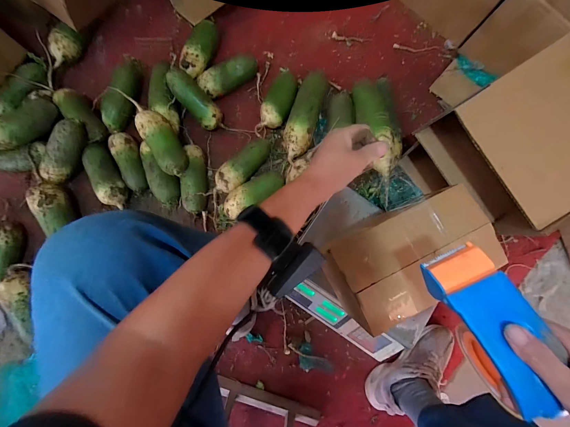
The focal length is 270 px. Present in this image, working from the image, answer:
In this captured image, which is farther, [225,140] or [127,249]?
[225,140]

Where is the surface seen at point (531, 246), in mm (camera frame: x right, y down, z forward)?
(640, 85, 688)

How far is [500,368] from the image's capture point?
0.237m

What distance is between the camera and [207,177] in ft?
2.268

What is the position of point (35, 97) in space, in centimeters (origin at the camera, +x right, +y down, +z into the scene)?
(-59.5, -27.6, 63.3)

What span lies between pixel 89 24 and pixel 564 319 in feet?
4.668

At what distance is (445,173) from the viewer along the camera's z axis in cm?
56.0

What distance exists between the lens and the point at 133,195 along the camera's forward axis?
2.224ft

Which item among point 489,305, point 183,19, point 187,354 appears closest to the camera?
point 187,354

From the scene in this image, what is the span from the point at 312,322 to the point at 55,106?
2.612ft

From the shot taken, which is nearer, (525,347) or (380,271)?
(525,347)

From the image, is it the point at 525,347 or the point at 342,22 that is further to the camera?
the point at 342,22

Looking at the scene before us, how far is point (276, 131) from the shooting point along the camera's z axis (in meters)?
0.723

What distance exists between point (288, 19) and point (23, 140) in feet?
2.436

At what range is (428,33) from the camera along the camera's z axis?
0.790 meters

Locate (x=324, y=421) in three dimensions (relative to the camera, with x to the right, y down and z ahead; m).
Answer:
(0.094, 0.495, 0.632)

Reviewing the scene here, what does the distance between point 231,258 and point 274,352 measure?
0.506 m

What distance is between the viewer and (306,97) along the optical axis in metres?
0.667

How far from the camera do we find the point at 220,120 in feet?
2.236

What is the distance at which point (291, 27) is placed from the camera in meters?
0.777

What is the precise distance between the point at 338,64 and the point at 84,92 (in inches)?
27.61

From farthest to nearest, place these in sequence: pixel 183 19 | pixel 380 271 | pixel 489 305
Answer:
pixel 183 19
pixel 380 271
pixel 489 305

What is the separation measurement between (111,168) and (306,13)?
0.689 metres
